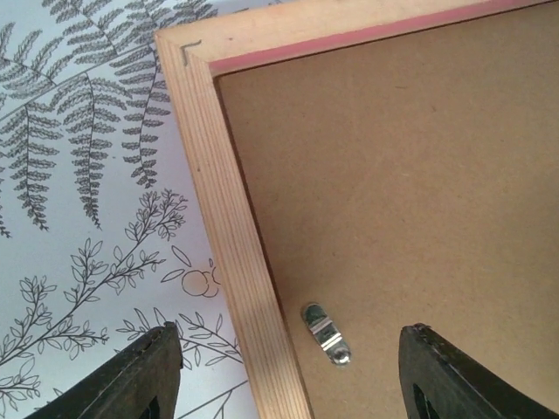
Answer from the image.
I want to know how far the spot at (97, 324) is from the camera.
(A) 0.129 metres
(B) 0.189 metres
A
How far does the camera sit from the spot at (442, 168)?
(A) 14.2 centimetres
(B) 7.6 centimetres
A
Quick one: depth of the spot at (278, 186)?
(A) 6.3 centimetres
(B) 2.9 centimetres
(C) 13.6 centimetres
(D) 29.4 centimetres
C
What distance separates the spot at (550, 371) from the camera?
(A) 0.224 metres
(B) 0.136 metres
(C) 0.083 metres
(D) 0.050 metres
B
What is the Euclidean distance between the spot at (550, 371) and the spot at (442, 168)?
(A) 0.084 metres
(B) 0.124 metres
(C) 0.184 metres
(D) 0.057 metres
A
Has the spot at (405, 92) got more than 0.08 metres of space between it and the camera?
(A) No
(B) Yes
B
